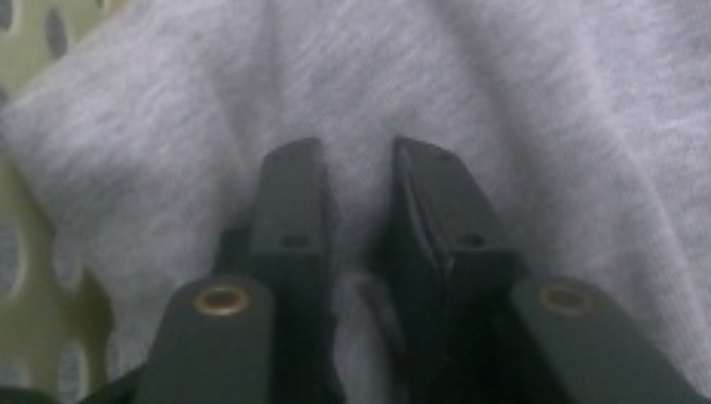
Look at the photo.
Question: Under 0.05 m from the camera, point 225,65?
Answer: No

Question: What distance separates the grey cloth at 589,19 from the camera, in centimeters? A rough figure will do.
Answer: 9 cm

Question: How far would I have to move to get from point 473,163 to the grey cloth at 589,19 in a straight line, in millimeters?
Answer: 25 mm

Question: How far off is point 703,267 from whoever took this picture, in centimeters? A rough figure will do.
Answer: 9 cm

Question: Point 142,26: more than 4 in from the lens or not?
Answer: No

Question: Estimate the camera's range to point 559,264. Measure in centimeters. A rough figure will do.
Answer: 9 cm

